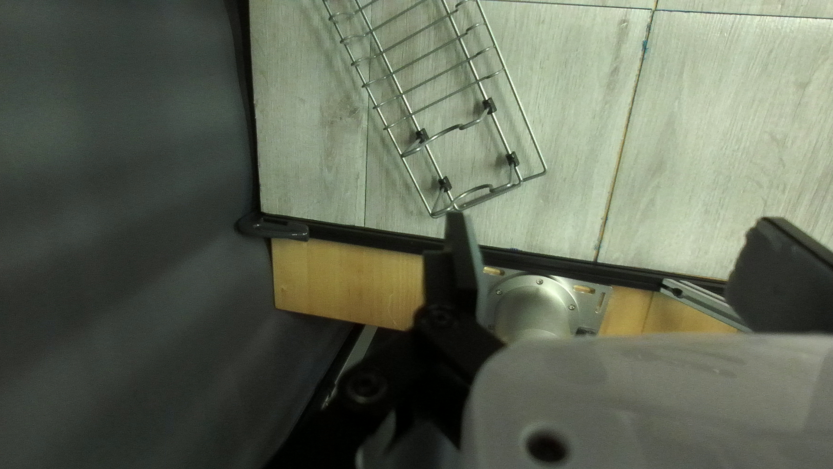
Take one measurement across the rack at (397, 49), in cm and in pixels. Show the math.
Real size ≈ 16.6 cm
Opposite edges: (376, 112), (503, 59)
Size in the image = √((503 − 376)² + (112 − 59)²) = 138 px
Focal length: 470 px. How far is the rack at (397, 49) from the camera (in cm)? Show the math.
Distance = focal length × real size / size in the image = 470 × 16.6 / 138 = 56.5 cm
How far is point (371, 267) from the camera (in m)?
0.678
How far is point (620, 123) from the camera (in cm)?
53.9
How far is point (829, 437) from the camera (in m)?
0.065
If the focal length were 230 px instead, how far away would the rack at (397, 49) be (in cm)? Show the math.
Distance = focal length × real size / size in the image = 230 × 16.6 / 138 = 27.7 cm
